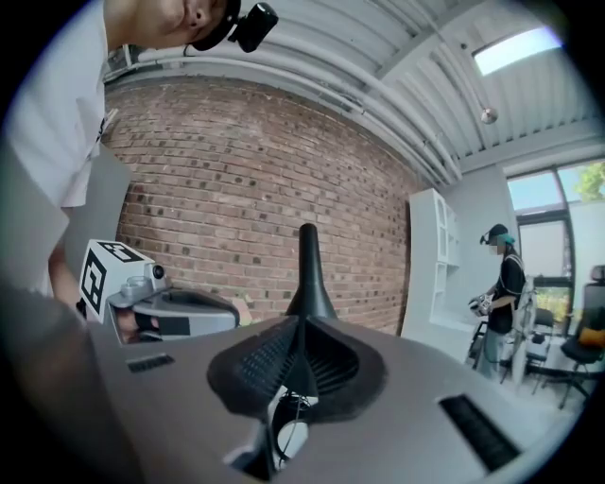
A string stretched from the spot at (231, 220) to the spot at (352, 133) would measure 125.0 cm.
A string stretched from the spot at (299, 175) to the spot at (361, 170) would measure 57.6 cm.
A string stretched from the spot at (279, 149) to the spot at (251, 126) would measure 25.2 cm.
